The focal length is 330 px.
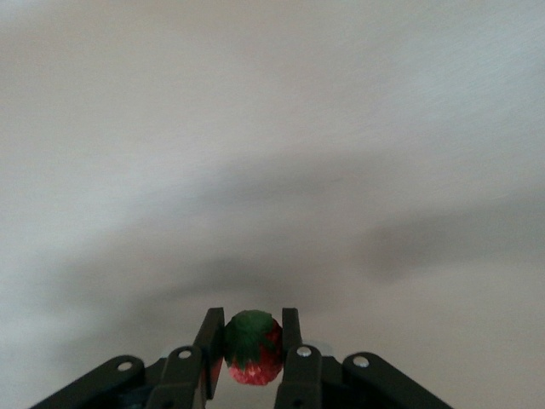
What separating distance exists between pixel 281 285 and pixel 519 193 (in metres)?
0.176

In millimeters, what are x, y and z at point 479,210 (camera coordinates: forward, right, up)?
(214, 134, -3)

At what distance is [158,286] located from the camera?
0.296 meters

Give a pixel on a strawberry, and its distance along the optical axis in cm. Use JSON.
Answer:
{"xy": [254, 348], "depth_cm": 14.6}

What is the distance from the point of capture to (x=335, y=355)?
25.9 centimetres

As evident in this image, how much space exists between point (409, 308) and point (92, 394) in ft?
0.693

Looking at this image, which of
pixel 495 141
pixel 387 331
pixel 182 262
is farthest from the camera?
pixel 182 262

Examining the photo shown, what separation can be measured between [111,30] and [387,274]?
27.9 cm

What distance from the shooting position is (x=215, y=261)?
0.278 m

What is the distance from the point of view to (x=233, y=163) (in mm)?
257

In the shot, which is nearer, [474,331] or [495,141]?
[495,141]

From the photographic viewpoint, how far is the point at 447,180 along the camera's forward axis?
0.216m

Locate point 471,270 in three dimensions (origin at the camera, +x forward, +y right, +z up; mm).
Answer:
(223, 134, -44)

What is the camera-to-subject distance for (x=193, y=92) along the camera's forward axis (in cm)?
25.4

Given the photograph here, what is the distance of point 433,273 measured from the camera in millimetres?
231

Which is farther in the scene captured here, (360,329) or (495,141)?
(360,329)

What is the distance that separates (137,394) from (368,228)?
179mm

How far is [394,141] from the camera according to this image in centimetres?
22.0
